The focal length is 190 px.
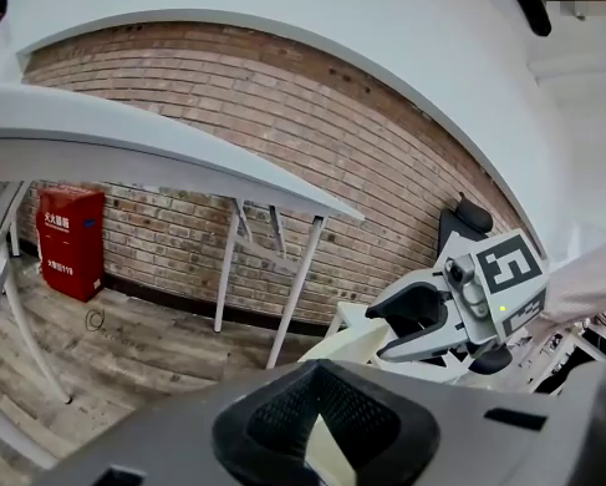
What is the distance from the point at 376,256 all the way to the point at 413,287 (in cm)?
84.3

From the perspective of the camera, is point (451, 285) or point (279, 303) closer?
point (451, 285)

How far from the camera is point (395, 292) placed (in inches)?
8.43

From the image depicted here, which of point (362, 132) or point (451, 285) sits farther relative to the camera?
point (362, 132)

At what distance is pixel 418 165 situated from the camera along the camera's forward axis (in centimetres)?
89.4

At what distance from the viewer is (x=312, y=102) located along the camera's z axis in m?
0.750

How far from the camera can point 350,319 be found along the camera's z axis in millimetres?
559

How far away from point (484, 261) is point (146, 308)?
1.241 m

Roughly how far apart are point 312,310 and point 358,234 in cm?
50.1

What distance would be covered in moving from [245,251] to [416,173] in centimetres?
98.4

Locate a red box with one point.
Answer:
[70,239]

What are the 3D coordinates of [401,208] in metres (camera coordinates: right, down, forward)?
(0.533, -0.195, 0.946)

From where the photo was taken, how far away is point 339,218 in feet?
2.986

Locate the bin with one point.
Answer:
(347,333)

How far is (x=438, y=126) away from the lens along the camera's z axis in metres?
0.846

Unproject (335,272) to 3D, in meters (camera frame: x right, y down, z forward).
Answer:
(0.174, 0.157, 0.986)

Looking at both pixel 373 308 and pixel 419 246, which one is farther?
pixel 419 246

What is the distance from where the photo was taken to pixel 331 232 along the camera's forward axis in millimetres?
923

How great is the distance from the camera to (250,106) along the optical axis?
2.359ft
